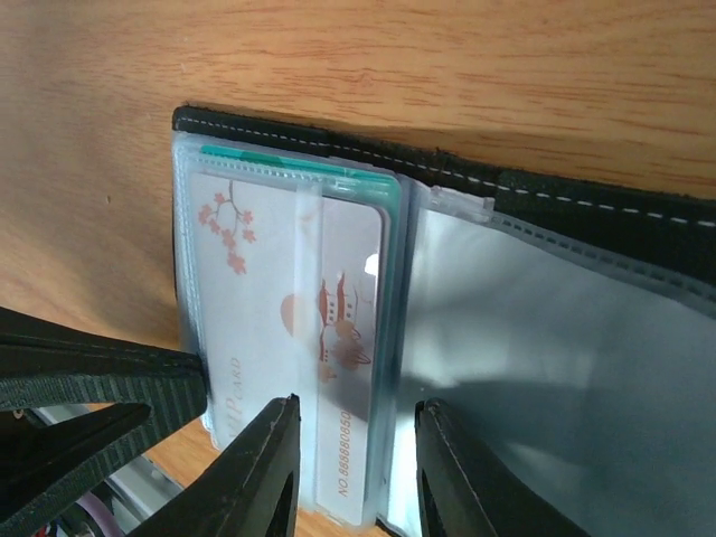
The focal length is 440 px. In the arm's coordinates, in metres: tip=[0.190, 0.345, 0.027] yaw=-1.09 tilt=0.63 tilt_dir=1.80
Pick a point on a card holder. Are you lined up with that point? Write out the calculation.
Card holder: at (543, 302)
Where the gripper would land if it went straight down: (371, 409)
Error right in the picture ≈ 0.032 m
Error up in the picture ≈ 0.031 m
Picture right, in the arm's axes = (cos(yaw), sin(yaw)) = (cos(-1.09), sin(-1.09)) = (0.462, -0.887)
Picture up, in the arm's axes = (-sin(yaw), cos(yaw)) = (0.887, 0.462)
Move = error right × picture right + error up × picture up = 0.032 × (0.462, -0.887) + 0.031 × (0.887, 0.462) = (0.042, -0.014) m
Target = tip + move = (0.190, 0.345) + (0.042, -0.014) = (0.232, 0.331) m
Length of the move = √(0.042² + (-0.014)²) = 0.044 m
Lined up (within 0.02 m)? 0.044 ≥ 0.02, so no
